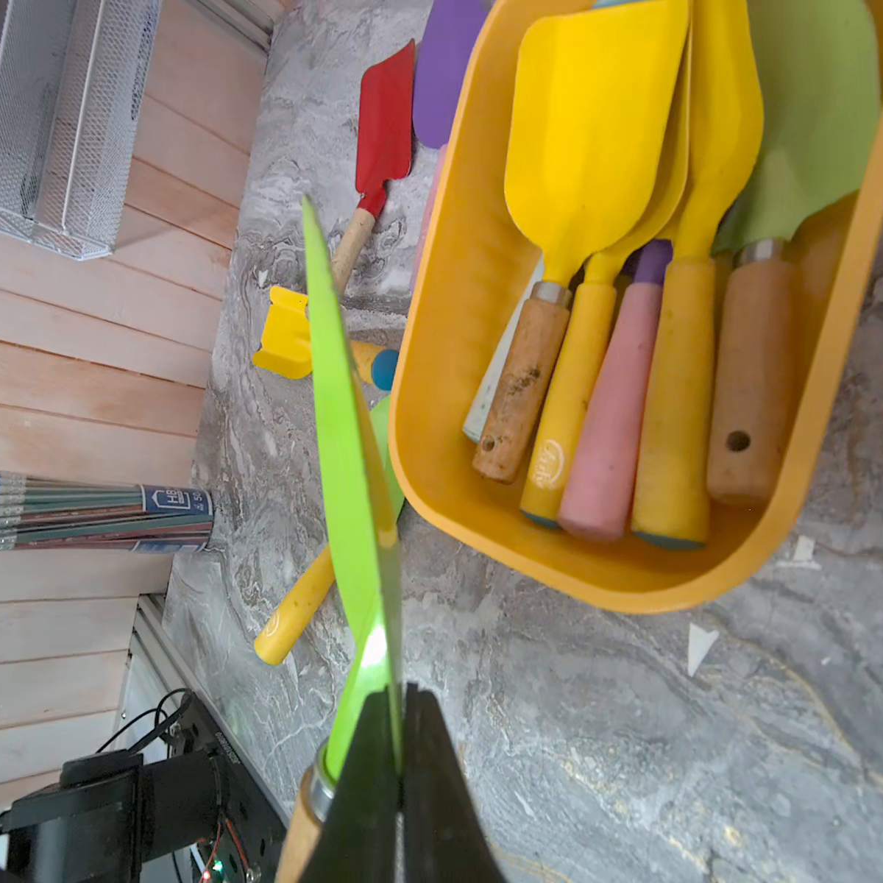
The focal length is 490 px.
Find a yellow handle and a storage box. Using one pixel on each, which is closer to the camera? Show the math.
Yellow handle: at (669, 491), depth ≈ 17.2 cm
Storage box: at (478, 262), depth ≈ 25.5 cm
Compare the depths: 17.2 < 25.5
Closer to the camera: yellow handle
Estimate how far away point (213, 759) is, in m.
0.417
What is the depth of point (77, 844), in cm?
31.5
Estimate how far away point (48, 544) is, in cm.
44.3
